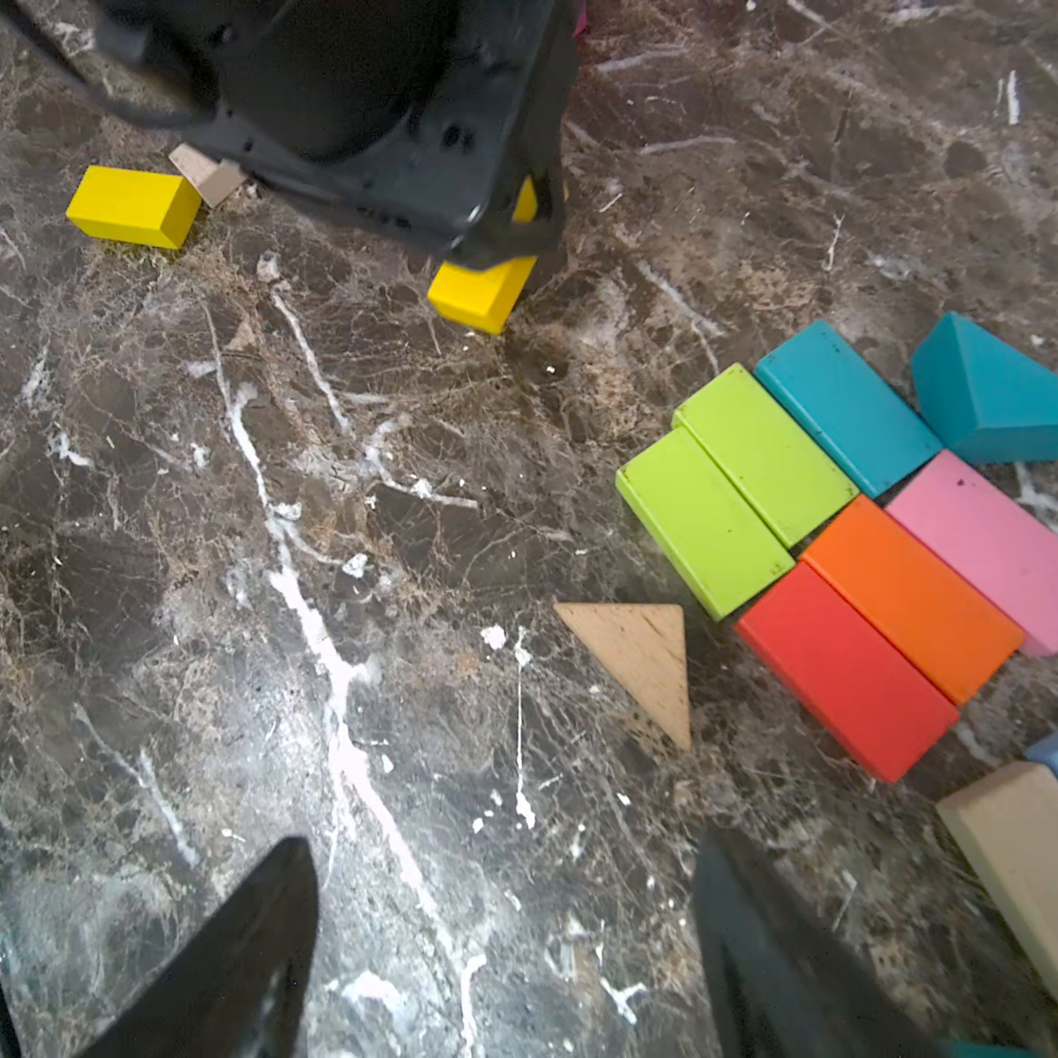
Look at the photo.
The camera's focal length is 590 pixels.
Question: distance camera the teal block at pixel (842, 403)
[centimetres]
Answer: 20.7 cm

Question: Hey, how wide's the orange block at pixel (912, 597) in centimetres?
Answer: 3.0 cm

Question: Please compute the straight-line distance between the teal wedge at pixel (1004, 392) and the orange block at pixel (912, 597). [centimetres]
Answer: 6.5 cm

